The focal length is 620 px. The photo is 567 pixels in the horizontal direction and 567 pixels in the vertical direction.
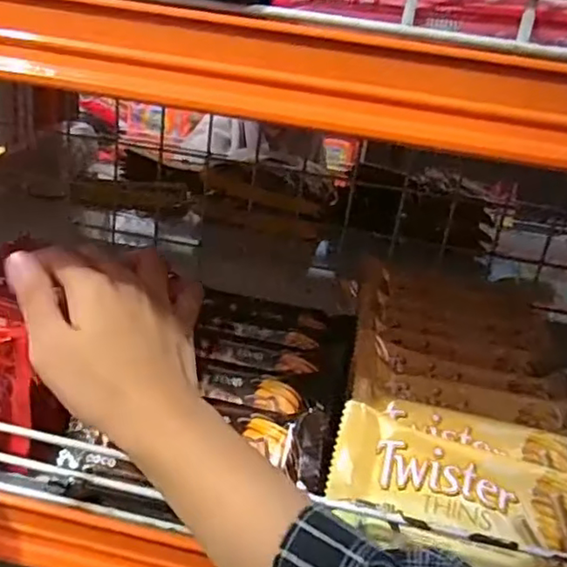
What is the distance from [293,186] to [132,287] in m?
0.522

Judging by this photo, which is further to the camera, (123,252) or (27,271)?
(123,252)

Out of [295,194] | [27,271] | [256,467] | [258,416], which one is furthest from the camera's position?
[295,194]

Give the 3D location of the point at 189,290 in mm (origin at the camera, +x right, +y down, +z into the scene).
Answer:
(-58, 4, 374)

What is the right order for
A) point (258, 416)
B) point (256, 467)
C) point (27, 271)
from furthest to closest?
point (258, 416), point (27, 271), point (256, 467)

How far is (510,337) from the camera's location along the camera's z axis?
47.3 cm

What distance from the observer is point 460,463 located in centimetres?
32.9

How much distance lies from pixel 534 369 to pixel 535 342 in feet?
0.108

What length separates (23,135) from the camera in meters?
0.744

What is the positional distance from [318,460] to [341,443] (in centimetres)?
1.6

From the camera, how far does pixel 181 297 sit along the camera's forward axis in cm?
36.6

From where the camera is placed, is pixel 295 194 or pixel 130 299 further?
pixel 295 194

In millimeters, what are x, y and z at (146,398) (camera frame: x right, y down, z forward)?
(-64, 53, 287)

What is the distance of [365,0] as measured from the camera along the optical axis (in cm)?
23.5

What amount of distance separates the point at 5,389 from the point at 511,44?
29.5 cm

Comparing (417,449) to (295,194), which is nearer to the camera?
(417,449)

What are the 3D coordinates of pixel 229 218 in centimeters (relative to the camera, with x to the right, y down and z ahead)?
(-7.6, -9.0, 85.1)

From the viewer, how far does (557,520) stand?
1.050 feet

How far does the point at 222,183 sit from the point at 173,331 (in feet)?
1.799

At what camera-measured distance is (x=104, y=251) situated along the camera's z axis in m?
0.364

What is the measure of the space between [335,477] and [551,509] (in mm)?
108

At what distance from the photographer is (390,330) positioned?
1.468ft

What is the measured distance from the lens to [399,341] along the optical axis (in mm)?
438
